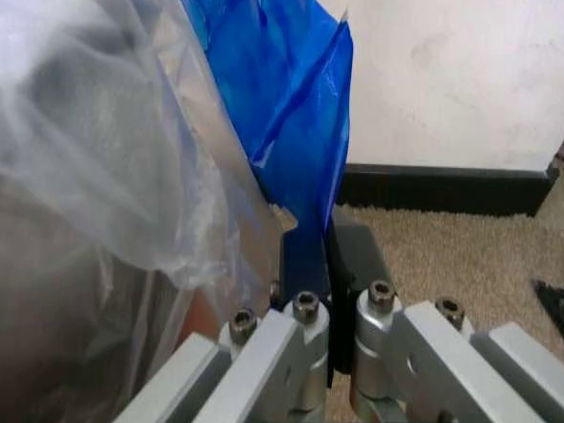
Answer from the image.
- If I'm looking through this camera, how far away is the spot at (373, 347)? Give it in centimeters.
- 8.8 centimeters or so.
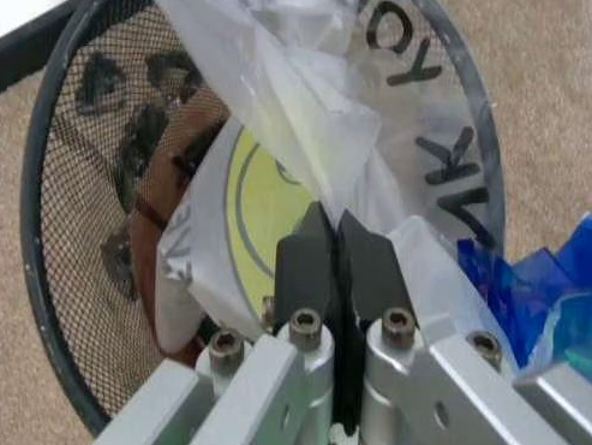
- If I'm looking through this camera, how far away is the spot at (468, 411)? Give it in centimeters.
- 6.9 centimeters or so.
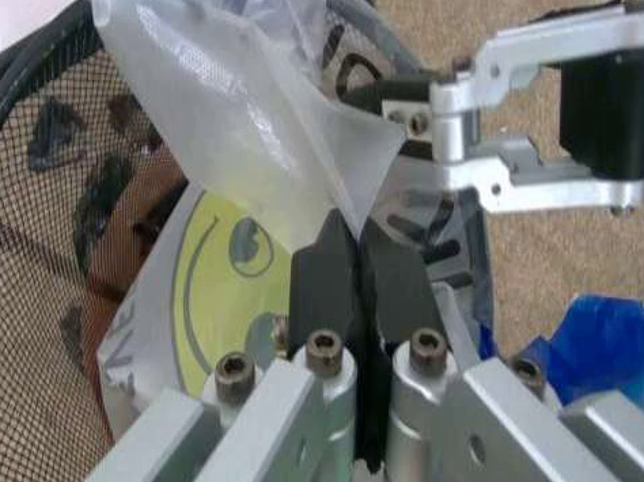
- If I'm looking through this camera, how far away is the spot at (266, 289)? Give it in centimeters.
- 18.4 centimeters or so.
